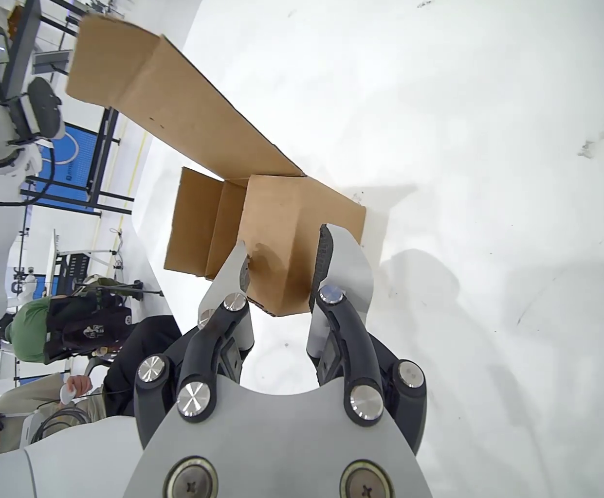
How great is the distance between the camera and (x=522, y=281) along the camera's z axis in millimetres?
123

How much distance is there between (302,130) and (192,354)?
0.743 ft

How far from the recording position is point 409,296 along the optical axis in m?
0.158

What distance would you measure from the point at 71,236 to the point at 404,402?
3931 millimetres

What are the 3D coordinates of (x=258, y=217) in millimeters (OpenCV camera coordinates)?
(-29, -19, 140)

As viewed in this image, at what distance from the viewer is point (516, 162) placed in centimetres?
12.7

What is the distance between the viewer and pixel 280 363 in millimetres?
223

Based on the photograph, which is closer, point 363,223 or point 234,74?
point 363,223

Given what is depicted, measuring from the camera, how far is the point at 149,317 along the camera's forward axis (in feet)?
2.992

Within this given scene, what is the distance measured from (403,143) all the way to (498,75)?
67 millimetres

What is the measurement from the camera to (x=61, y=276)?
6.649 feet

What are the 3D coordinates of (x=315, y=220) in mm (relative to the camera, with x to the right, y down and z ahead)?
(5, -16, 131)

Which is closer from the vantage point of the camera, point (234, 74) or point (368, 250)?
point (368, 250)

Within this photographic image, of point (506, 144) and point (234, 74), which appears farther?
point (234, 74)

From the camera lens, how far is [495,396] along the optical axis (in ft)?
0.410

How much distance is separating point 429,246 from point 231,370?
0.136 m

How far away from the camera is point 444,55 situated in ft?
0.499

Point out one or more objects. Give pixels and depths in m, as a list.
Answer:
- smooth white table [478,136]: 0.139 m
- carton [277,219]: 0.130 m
